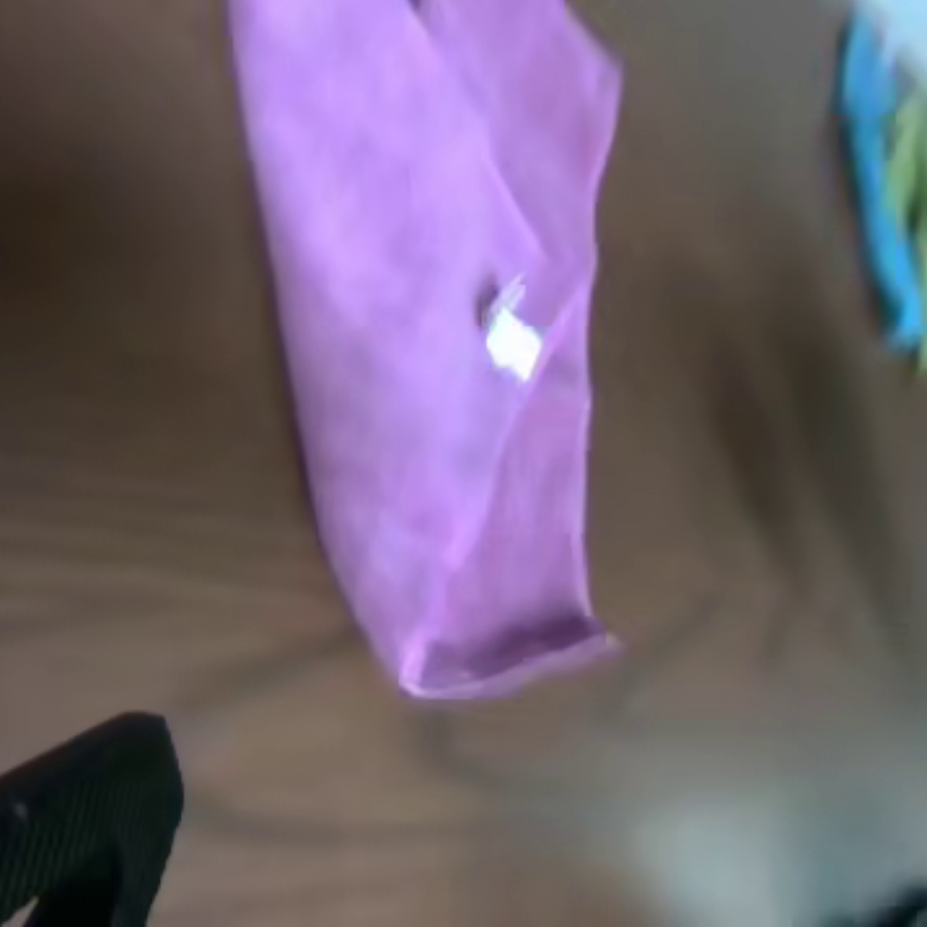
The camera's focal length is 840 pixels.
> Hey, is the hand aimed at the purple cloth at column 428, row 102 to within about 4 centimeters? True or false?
False
